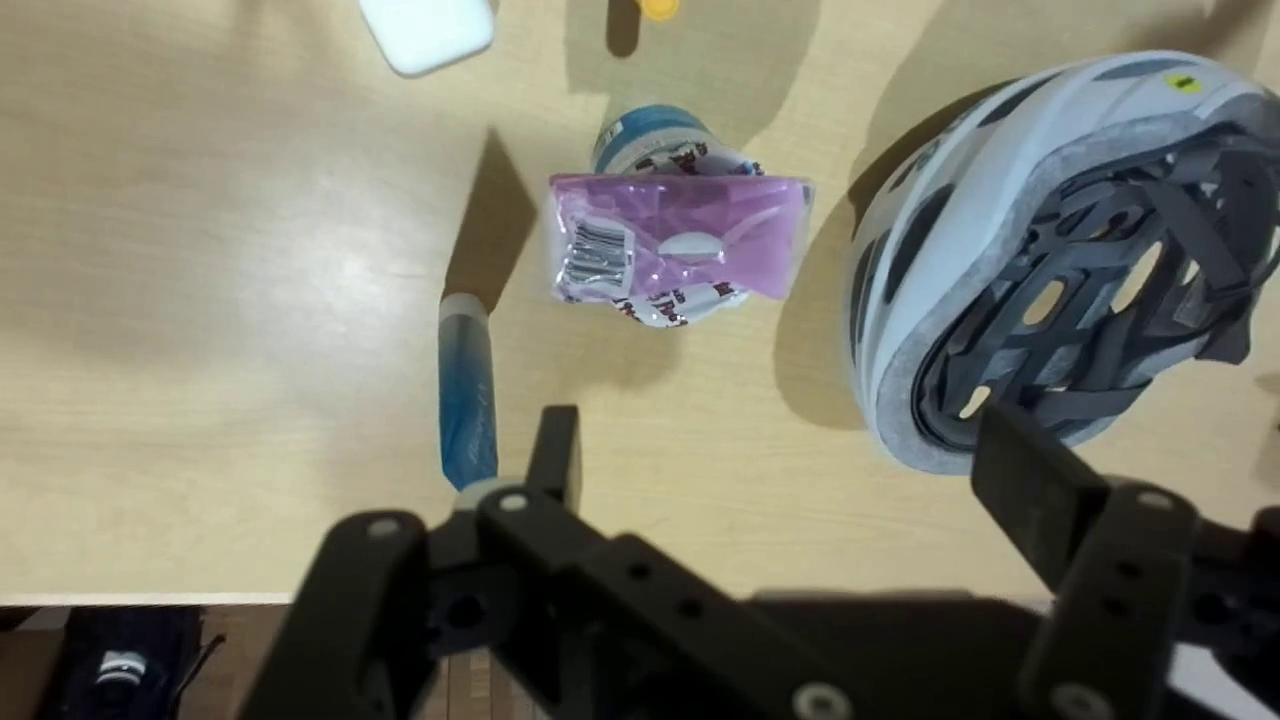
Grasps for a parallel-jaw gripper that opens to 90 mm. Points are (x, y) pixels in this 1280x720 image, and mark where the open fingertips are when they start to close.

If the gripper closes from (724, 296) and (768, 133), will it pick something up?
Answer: Yes

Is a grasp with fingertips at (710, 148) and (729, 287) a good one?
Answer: Yes

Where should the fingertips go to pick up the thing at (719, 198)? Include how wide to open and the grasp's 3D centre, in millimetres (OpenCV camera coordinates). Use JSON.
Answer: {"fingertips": [[669, 298], [673, 119]], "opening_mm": 89, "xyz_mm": [12, -65, 327]}

